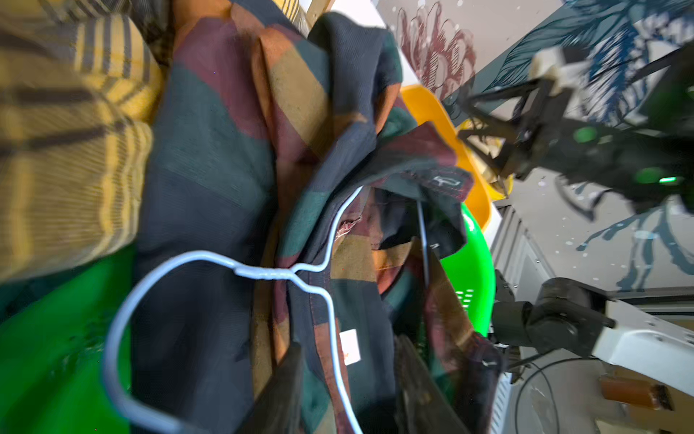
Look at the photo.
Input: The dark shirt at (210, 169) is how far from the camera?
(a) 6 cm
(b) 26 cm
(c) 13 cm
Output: c
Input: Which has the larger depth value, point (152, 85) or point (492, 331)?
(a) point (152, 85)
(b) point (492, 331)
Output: b
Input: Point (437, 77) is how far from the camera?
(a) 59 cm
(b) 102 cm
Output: a
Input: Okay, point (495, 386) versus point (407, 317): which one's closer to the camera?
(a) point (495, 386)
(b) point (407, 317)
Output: a
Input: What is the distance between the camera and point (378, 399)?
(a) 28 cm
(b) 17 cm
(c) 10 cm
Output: b
